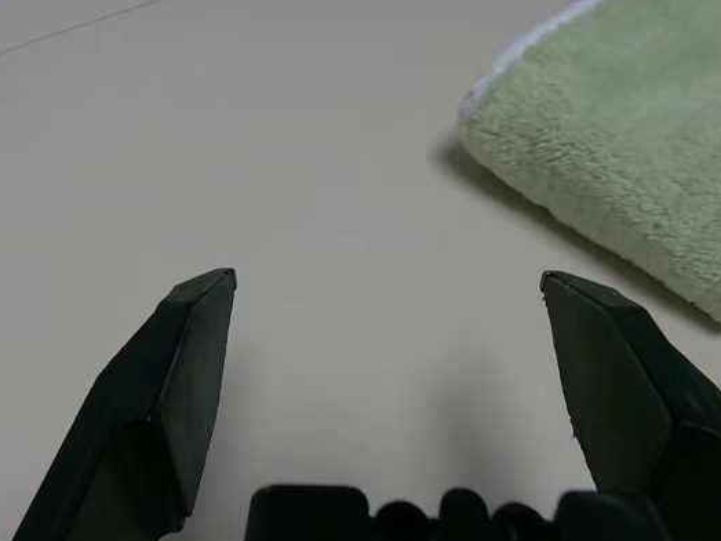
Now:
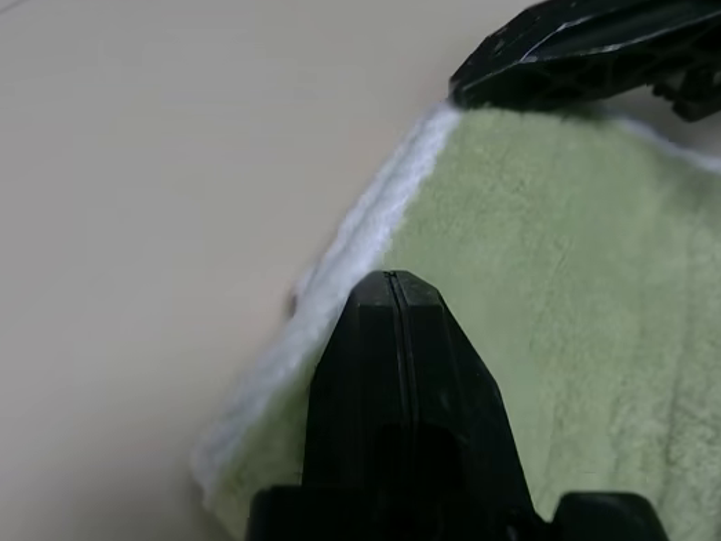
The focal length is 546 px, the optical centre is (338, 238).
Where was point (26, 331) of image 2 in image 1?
[348, 86]
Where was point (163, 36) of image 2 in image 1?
out of view
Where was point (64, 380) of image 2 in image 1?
[370, 107]
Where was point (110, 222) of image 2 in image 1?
[395, 51]
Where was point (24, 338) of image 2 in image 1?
[346, 88]
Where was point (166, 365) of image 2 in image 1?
[429, 110]
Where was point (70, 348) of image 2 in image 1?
[373, 96]
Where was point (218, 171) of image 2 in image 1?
[464, 39]
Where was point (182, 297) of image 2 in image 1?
[440, 86]
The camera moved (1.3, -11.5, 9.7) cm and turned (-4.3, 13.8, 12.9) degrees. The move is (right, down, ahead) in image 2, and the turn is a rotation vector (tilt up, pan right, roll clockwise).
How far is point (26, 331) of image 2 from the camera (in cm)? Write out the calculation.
Same point in image 1: (348, 86)
Lens distortion: small
With the camera's turn undone = (348, 86) rotated by (4.3, -13.8, -12.9) degrees = (173, 52)
Disparity in y = 52 - 331 = -279 px
Pixels from centre = 52 - 238 = -186 px
Depth = (focal length × move down - pixels from centre × move ahead) / disparity = (546 × (-11.5) - (-186) × 9.7) / (-279) = (-6279 - (-1804.2)) / (-279) = -4474.8 / (-279) = 16.0 cm
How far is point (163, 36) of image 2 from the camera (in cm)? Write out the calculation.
Same point in image 1: out of view, so can't triangulate
Depth ≈ 26.4 cm
